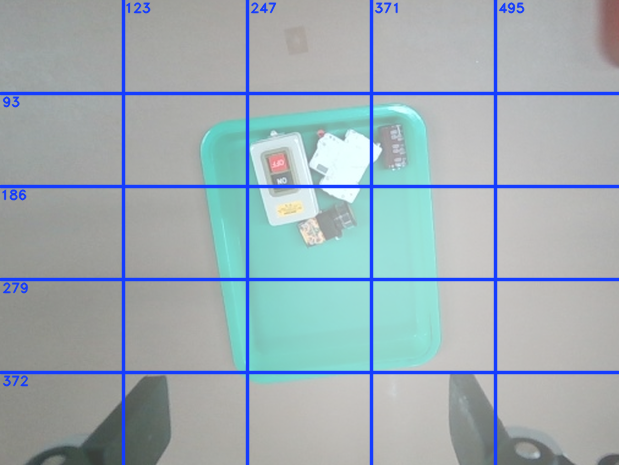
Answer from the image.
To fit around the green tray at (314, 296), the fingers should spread 26.4 cm.
